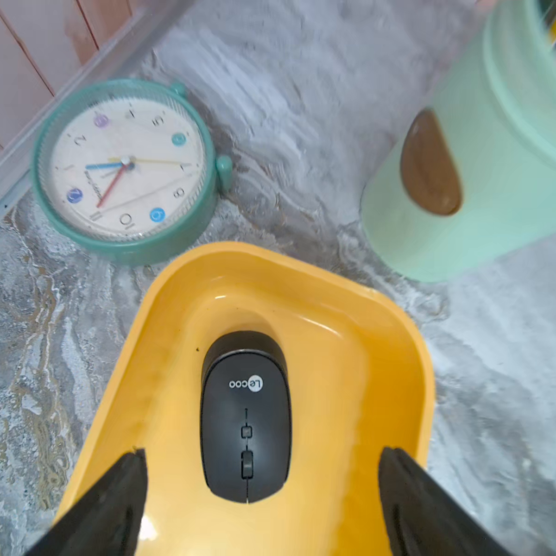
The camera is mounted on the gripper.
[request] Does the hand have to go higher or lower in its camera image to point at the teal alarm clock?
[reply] up
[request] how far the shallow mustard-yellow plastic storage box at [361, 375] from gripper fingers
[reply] about 15.6 centimetres
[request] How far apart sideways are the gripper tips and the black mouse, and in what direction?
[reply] 0.9 centimetres to the left
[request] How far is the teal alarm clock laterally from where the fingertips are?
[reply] 9.4 centimetres to the left
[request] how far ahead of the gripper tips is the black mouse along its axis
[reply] about 7.8 centimetres
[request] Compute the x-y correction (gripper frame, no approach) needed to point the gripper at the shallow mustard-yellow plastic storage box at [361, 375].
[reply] 7.4 centimetres to the right, 7.3 centimetres down
